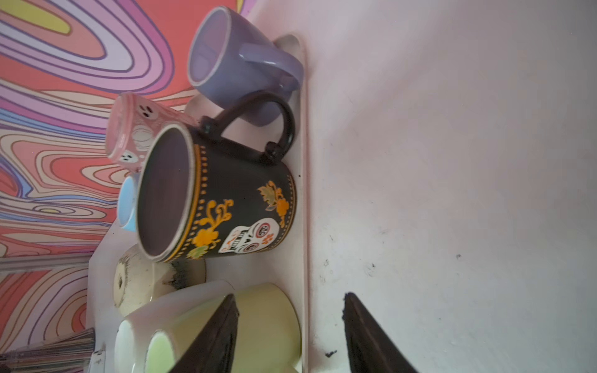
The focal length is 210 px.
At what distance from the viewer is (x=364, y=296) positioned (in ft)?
0.544

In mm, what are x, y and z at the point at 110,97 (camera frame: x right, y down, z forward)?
(-330, -155, 392)

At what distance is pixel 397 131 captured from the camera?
167mm

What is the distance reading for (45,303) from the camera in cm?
64.9

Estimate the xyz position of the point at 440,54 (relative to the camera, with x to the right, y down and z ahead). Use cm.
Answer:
(11.6, -9.2, 15.6)

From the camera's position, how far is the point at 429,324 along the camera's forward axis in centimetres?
13.8

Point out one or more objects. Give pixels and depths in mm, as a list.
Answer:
- green mug (268,319): 180 mm

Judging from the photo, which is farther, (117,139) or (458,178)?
(117,139)

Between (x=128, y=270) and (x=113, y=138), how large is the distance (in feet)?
0.499

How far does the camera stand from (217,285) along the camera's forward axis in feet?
0.807

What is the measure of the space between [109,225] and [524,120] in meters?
0.932

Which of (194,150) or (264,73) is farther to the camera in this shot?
(264,73)

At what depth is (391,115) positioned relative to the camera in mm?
172

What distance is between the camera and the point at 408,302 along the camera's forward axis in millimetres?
147

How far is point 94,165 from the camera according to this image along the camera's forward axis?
1.617 ft

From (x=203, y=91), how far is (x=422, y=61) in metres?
0.194

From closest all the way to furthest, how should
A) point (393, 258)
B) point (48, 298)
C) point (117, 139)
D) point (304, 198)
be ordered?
point (393, 258) → point (304, 198) → point (117, 139) → point (48, 298)

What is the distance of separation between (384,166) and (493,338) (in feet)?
0.381
